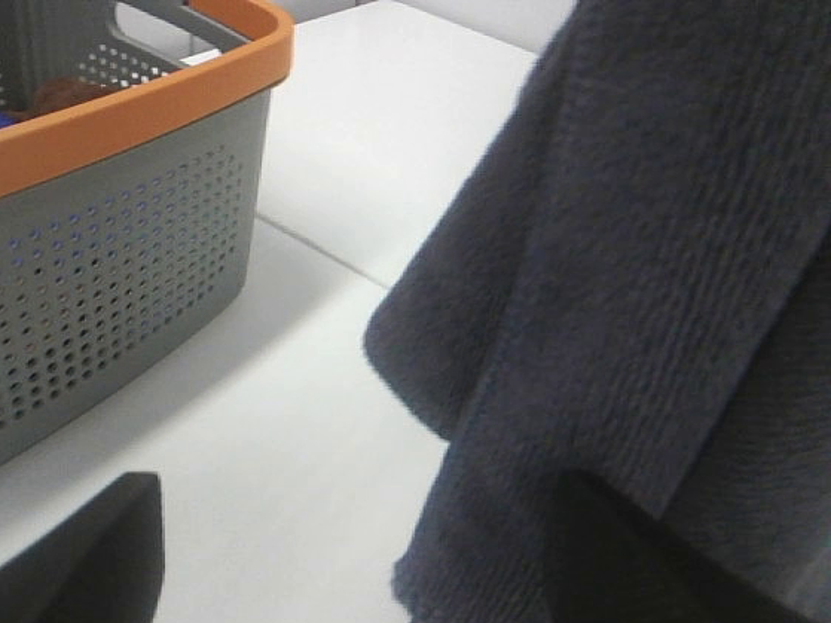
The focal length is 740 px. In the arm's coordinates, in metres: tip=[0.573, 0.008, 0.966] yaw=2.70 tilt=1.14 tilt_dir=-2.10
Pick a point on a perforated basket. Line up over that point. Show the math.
Perforated basket: at (60, 246)
Where the gripper would land: below the image
Offset right in the image ≈ -0.110 m
Offset up in the image ≈ 0.214 m
Image right, in the arm's axes = (cos(yaw), sin(yaw)) = (cos(2.70), sin(2.70)) = (-0.904, 0.427)
Image up, in the arm's axes = (-sin(yaw), cos(yaw)) = (-0.427, -0.904)
Move = offset right * image right + offset up * image up = -0.110 * (-0.904, 0.427) + 0.214 * (-0.427, -0.904) = (0.008, -0.240) m
Target = tip + move = (0.573, 0.008) + (0.008, -0.240) = (0.581, -0.232) m
Distance to move = sqrt(0.008^2 + (-0.240)^2) = 0.240 m
Lined up before the move (within 0.02 m)? 0.240 >= 0.02, so no
